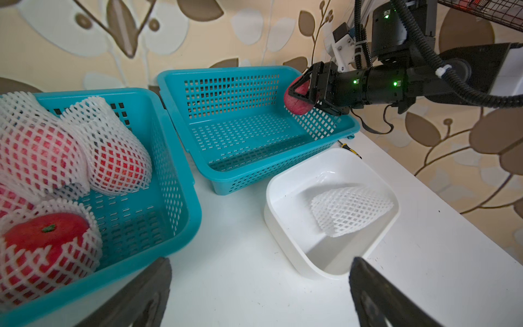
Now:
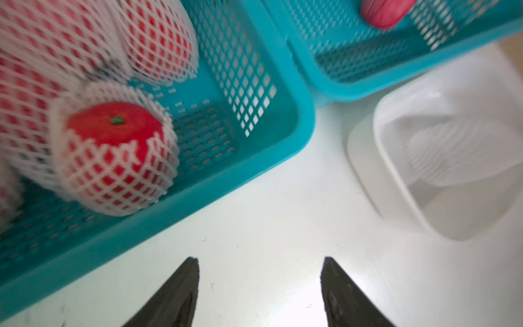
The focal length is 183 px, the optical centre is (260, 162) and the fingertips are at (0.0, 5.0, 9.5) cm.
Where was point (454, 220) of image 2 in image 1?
[344, 261]
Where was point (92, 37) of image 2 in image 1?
[62, 171]
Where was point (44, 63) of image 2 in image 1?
[20, 187]
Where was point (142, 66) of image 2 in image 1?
[100, 184]
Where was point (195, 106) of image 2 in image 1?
[140, 211]
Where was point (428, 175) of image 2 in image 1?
[327, 230]
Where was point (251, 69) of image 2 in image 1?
[172, 182]
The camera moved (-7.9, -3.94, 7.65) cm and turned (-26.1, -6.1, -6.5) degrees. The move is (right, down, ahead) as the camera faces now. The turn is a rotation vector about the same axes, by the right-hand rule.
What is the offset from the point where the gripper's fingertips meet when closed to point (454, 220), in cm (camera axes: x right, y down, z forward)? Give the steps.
Match in image 1: (344, 261)
Lens distortion: small
Corrected for the turn = (344, 261) rotated by (26.1, 6.1, 6.5) degrees = (349, 181)
Disparity in x = 349 - 454 = -105 px
Pixels from centre = 349 - 260 = 89 px
Depth = (focal length * move right - pixels from centre * move ahead) / disparity = (183 * (-7.9) - 89 * 7.65) / (-105) = (-1445.7 - 680.85) / (-105) = -2126.55 / (-105) = 20.3 cm
Right of the camera ≈ 21.6 cm
Down from the camera ≈ 6.0 cm
From the fingertips = (right, down, depth) - fingertips = (21.6, 6.0, 20.3) - (0.0, 5.0, 9.5) = (21.6, 1.0, 10.8) cm
Between the fingers? no
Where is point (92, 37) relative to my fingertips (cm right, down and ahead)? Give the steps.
Match in image 1: (62, 171)
Lens distortion: small, but non-square pixels can throw off triangulation
Depth ≈ 13.4 cm
Right of the camera ≈ -12.4 cm
Down from the camera ≈ -8.6 cm
From the fingertips = (right, down, depth) - fingertips = (-12.4, -8.6, 13.4) - (0.0, 5.0, 9.5) = (-12.4, -13.6, 3.9) cm
Between the fingers? no
